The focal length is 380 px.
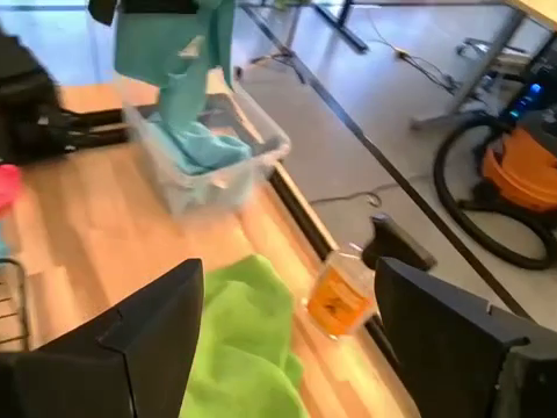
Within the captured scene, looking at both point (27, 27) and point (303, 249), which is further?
point (27, 27)

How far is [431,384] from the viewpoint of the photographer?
7.9cm

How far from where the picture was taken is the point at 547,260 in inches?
81.04

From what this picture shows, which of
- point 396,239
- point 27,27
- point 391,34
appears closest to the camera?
point 396,239

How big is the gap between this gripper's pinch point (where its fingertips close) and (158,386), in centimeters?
5.1

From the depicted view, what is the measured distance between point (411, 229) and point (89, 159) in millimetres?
1711

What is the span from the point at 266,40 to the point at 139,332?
315.1 centimetres

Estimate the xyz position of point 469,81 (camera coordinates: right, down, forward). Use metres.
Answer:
(1.296, -0.865, 2.606)

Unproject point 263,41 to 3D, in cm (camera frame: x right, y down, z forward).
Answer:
(-11.5, -130.4, 290.5)

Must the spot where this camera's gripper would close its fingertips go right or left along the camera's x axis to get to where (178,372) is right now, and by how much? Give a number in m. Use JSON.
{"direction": "left", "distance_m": 0.027}

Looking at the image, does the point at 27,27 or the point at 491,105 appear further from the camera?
the point at 491,105

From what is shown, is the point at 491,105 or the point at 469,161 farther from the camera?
the point at 491,105

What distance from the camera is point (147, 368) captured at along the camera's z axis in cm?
6.4

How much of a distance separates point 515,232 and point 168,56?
2290 mm

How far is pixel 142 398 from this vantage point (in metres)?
0.062

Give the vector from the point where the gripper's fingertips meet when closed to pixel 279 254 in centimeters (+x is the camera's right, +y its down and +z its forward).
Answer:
(-0.4, 5.5, 49.8)

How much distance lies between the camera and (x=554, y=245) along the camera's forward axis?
213.1 centimetres

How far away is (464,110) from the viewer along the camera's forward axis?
282.6 centimetres

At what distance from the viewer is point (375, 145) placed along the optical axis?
7.839 feet

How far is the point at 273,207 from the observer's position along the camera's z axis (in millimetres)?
669

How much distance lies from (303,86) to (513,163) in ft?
4.496

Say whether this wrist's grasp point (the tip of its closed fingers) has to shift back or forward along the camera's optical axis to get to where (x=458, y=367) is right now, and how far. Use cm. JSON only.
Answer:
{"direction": "back", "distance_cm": 3.9}

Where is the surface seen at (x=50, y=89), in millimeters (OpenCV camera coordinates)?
(-362, -189, 572)

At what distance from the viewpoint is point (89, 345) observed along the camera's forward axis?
0.188 feet

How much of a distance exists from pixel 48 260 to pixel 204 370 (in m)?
0.274

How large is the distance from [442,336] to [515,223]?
2544mm

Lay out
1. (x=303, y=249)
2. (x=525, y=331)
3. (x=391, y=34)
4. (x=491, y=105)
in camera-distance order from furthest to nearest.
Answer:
(x=391, y=34) > (x=491, y=105) > (x=303, y=249) > (x=525, y=331)
